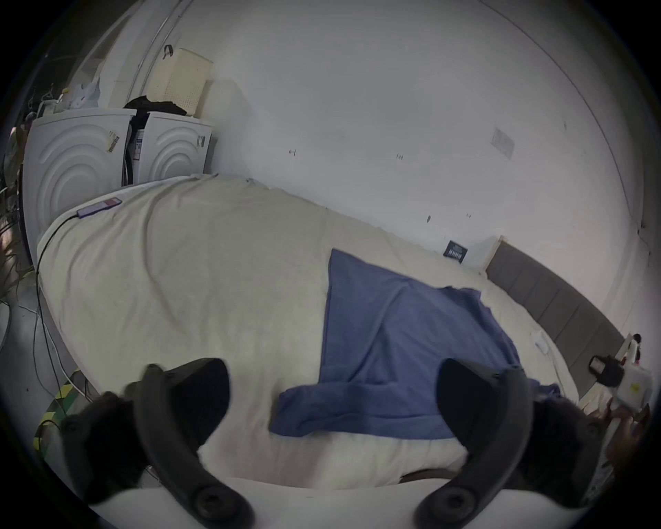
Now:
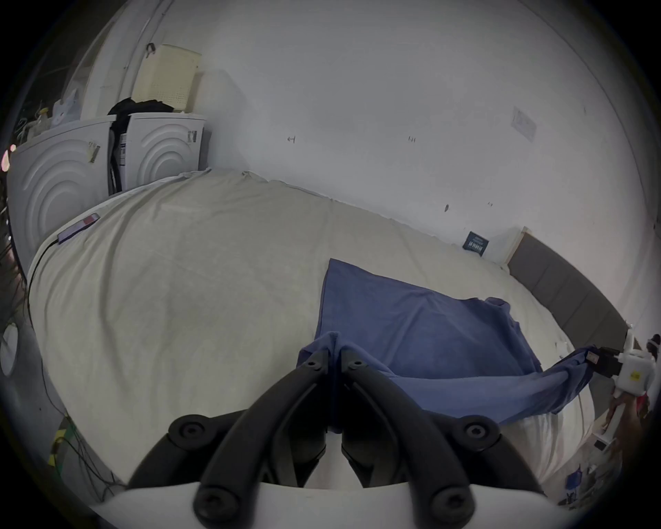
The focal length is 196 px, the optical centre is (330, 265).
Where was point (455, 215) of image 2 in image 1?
[436, 225]
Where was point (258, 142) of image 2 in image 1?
[262, 152]
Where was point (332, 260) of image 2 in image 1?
[333, 250]
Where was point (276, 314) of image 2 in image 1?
[297, 279]
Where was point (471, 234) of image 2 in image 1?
[451, 242]
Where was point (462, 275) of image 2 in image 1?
[440, 273]
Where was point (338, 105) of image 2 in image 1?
[337, 124]
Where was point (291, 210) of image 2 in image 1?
[295, 213]
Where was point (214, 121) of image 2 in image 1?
[220, 129]
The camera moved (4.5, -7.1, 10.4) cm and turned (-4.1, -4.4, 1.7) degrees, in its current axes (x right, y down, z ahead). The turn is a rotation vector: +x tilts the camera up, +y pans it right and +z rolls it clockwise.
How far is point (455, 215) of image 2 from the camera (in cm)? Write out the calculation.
Match in image 1: (436, 225)
Lens distortion: too large to triangulate
Depth ≈ 100.4 cm
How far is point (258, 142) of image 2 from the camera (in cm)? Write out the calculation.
Match in image 1: (262, 152)
Lens distortion: too large to triangulate
Depth ≈ 101.2 cm
